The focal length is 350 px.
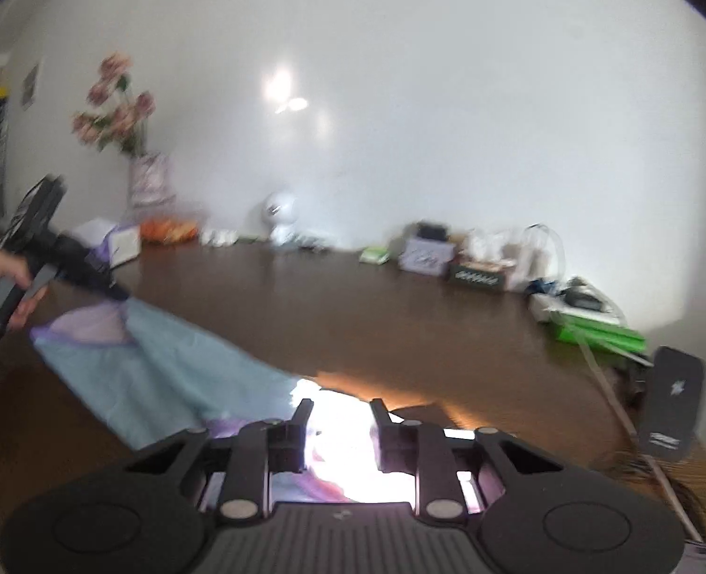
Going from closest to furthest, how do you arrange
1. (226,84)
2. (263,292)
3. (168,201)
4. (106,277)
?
1. (106,277)
2. (263,292)
3. (226,84)
4. (168,201)

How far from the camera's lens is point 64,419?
0.198m

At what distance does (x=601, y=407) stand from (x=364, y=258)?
20.49 inches

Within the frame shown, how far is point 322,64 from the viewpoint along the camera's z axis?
693 millimetres

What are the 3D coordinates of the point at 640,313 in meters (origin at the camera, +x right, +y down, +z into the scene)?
(0.647, 0.036, 0.590)

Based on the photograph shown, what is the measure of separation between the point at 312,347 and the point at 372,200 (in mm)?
480

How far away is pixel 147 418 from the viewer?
0.721ft

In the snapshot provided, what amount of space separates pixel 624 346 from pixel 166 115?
1215 mm

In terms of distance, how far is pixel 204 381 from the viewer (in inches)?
10.82

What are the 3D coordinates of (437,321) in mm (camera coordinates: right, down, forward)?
(107, 42, 437)

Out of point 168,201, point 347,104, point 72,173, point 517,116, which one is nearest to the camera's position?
point 517,116

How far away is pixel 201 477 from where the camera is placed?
2.74 inches

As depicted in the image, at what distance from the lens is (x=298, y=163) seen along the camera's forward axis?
0.785 metres

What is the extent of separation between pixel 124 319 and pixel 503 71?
31.05 inches

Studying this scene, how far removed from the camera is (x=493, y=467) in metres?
0.067

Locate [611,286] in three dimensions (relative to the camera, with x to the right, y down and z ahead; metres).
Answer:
(0.558, -0.018, 0.609)

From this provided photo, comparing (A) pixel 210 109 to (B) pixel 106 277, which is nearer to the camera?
(B) pixel 106 277

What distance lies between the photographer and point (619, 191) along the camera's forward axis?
0.553 m

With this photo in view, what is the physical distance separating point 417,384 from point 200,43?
3.440ft

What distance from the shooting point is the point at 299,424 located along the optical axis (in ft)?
0.334

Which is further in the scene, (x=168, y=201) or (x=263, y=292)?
(x=168, y=201)

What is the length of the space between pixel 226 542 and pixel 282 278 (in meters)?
0.530
